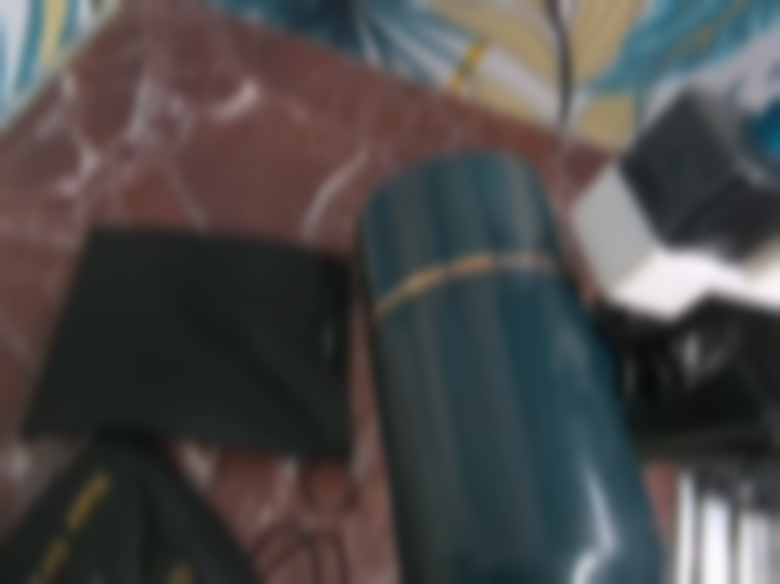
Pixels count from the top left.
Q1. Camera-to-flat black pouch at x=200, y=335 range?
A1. 50.7 centimeters.

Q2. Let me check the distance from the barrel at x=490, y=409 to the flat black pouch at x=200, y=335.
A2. 39.9 centimeters.

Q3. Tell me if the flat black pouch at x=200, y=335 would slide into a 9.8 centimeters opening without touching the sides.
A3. No.

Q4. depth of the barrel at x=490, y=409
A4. 14.4 centimeters.

